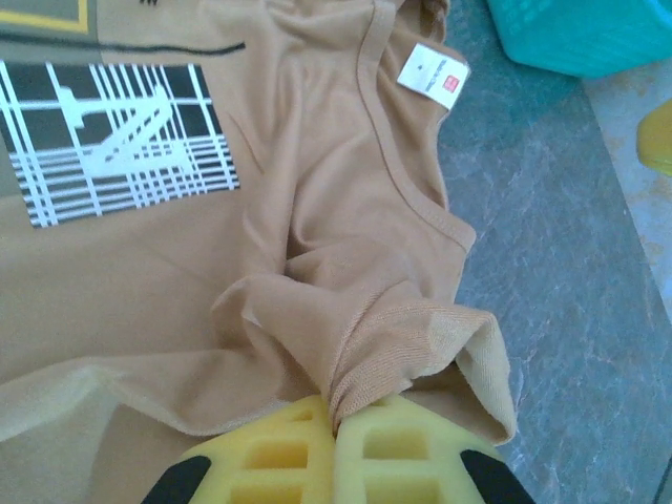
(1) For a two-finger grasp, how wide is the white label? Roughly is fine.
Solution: 35mm, roughly.
